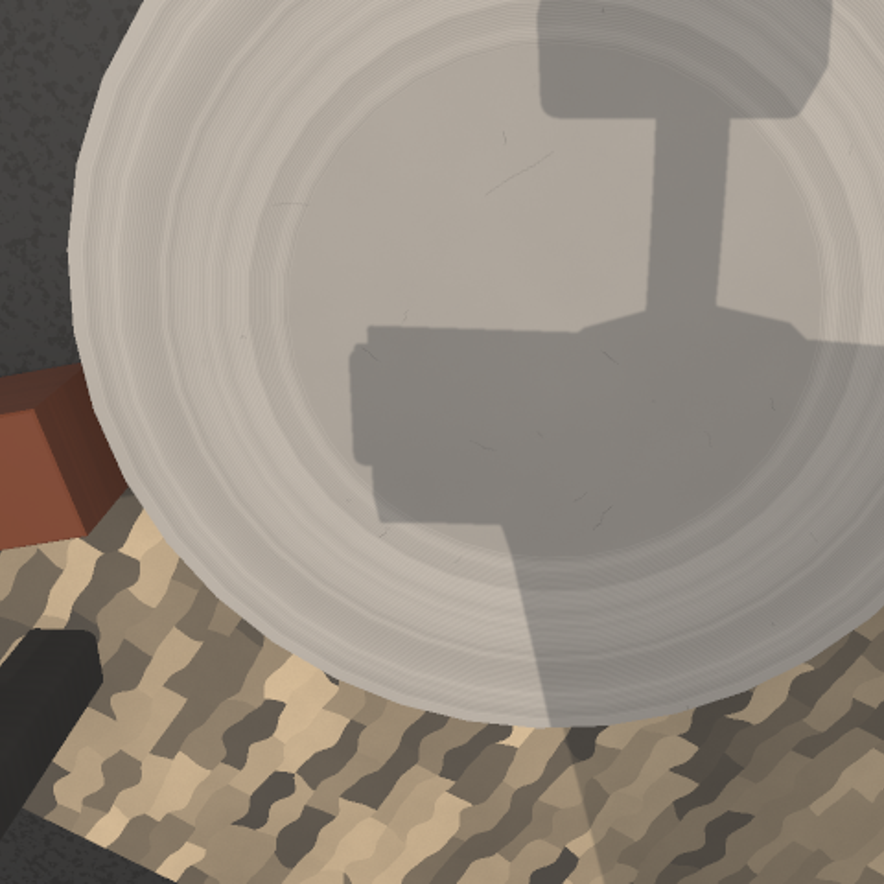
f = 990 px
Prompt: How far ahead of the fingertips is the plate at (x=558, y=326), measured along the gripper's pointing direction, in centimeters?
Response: 17.3cm in the pointing direction.

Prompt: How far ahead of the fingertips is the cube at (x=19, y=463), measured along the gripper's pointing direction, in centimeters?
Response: 13.6cm in the pointing direction.

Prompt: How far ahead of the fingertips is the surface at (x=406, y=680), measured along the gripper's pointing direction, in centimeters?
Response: 15.8cm in the pointing direction.

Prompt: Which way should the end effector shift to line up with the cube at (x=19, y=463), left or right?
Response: I'd say left.

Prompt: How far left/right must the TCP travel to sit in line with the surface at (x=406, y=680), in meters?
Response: 0.042m to the left to line up with the surface at (x=406, y=680).

